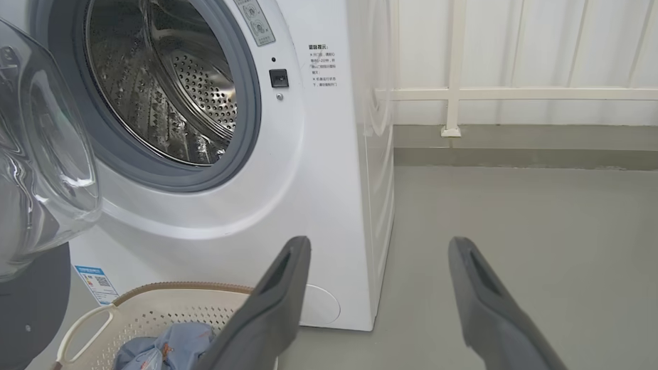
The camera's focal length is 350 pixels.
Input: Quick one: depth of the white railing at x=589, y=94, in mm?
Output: ~1041 mm
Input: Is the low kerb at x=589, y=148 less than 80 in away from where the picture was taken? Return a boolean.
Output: true
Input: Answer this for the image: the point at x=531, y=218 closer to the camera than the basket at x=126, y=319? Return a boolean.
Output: false
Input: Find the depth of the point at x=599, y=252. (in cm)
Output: ~71.0 cm
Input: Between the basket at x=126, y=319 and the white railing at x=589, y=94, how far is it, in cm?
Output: ~133.8 cm
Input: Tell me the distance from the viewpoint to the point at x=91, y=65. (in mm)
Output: ~569 mm
